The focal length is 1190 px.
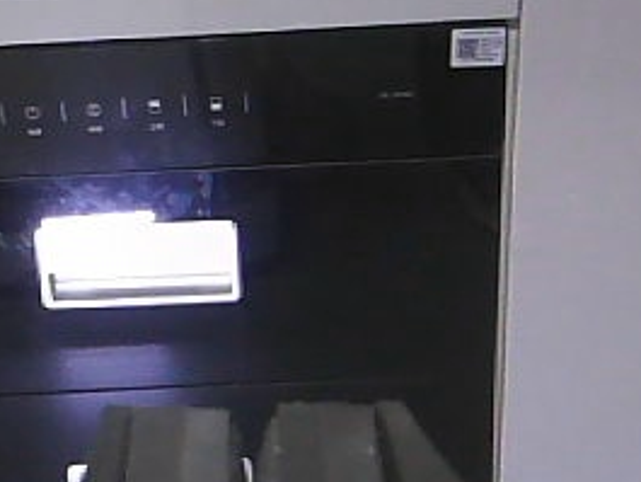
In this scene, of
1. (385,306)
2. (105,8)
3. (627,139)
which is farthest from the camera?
(385,306)

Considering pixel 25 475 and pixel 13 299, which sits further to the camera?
pixel 25 475

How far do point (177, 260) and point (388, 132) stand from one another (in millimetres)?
201

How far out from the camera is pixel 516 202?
0.96 metres

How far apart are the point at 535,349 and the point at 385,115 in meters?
0.25

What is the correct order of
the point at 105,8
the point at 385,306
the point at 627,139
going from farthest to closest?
the point at 385,306 → the point at 627,139 → the point at 105,8

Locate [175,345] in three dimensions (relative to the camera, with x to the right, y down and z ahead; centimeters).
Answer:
(-12.2, 8.8, 100.9)

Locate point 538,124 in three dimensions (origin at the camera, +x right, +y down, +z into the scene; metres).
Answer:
(0.166, -0.089, 0.925)

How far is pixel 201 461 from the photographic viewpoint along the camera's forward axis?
0.324 feet

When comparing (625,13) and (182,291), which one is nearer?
(625,13)

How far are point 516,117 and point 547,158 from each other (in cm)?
4.4

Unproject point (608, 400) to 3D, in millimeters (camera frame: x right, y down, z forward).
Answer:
(244, 135, 1051)

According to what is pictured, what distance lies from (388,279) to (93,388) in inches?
10.63

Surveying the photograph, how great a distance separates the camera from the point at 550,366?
1.03 m

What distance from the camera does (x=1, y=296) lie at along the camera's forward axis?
3.211 feet

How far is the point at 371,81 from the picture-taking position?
906mm

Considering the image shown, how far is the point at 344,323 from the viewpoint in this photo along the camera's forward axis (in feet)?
3.30

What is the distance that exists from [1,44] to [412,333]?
409mm

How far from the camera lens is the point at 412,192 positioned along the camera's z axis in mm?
952

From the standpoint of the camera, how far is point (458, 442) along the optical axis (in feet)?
3.51

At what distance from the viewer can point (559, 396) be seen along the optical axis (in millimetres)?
1046

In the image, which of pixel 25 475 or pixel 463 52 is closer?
pixel 463 52

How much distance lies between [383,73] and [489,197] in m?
0.14
